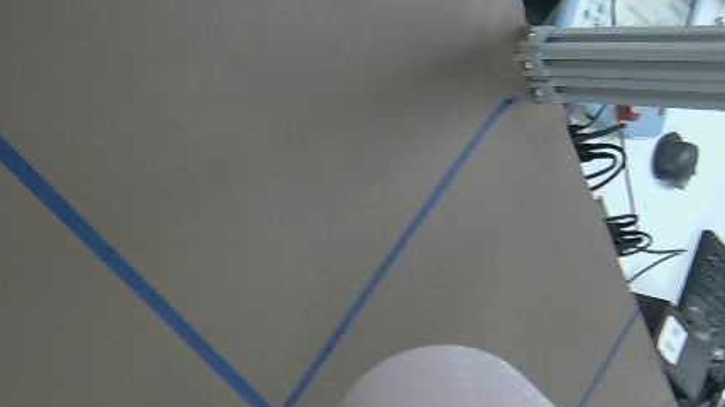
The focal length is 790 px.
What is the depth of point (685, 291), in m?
1.265
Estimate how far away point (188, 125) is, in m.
0.489
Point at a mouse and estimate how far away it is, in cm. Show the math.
Location: (675, 159)
Opposite edges: (664, 179), (685, 141)
Apparent size = √((685 - 664)² + (179 - 141)²) = 43 px
Actual size ≈ 6.0 cm
Depth = focal length · actual size / apparent size = 790 · 6.0 / 43 = 110.2 cm
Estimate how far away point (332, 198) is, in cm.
58.0
